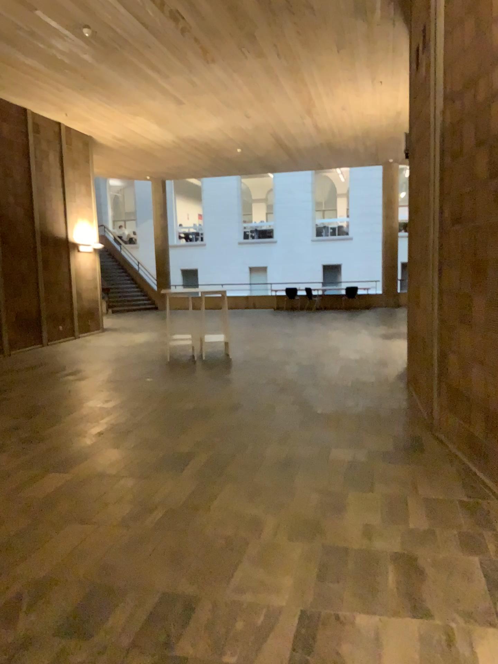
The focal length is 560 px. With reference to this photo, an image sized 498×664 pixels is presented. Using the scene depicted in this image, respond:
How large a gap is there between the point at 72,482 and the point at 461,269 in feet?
10.9

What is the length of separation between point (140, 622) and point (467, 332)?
9.76 feet

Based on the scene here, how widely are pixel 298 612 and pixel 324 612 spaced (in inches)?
4.6

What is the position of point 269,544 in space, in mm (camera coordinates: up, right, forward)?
(-1201, 110, 3107)

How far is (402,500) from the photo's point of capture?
11.9 ft

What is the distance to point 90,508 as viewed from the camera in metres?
3.65

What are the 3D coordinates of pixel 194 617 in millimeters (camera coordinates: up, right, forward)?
(-1291, -249, 2494)

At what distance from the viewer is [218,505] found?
3625 millimetres

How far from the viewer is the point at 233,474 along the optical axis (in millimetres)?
4152

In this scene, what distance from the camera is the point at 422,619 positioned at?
7.97 feet

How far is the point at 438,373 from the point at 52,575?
339cm

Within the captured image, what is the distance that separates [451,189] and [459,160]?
0.74 ft

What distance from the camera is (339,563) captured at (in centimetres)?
290

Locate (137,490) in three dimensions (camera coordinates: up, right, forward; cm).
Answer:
(-113, -79, 391)

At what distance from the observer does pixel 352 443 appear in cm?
480

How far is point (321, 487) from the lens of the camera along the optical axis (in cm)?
389

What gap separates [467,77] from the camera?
3877mm
